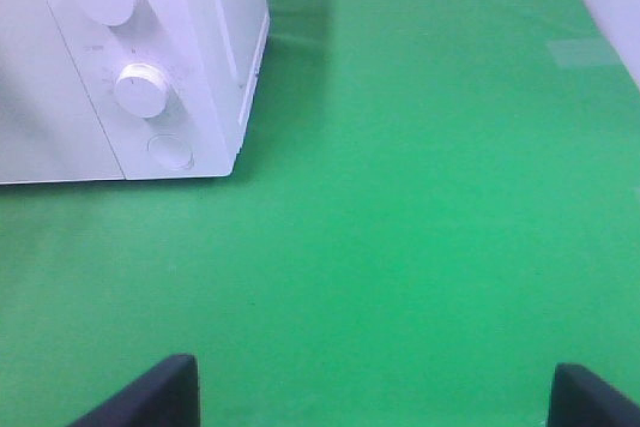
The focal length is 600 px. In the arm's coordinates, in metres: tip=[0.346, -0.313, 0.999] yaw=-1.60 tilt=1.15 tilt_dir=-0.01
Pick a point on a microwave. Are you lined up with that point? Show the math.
Microwave: at (177, 50)
Spot straight below the gripper: below the image
Offset right in the image ≈ -0.141 m
Offset up in the image ≈ 0.339 m
Image right, in the arm's axes = (cos(yaw), sin(yaw)) = (cos(-1.60), sin(-1.60)) = (-0.029, -1.000)
Image up, in the arm's axes = (-sin(yaw), cos(yaw)) = (1.000, -0.029)
Move = offset right × image right + offset up × image up = -0.141 × (-0.029, -1.000) + 0.339 × (1.000, -0.029) = (0.343, 0.131) m
Goal = tip + move = (0.346, -0.313) + (0.343, 0.131) = (0.689, -0.182) m
Distance to move = √(0.343² + 0.131²) = 0.367 m
Lined up (within 0.02 m)? 0.367 ≥ 0.02, so no
